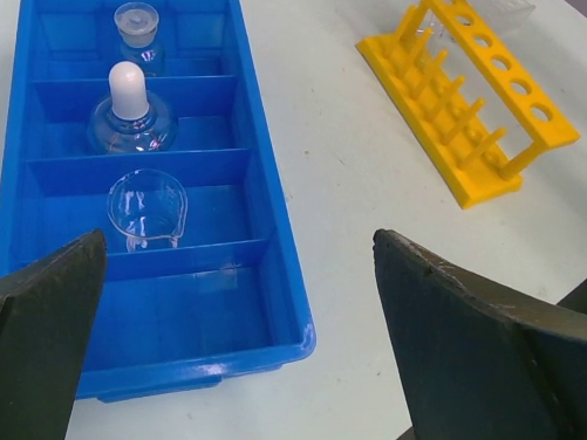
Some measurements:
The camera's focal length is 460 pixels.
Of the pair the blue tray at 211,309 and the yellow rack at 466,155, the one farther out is the yellow rack.
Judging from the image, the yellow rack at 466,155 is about 0.208 m long.
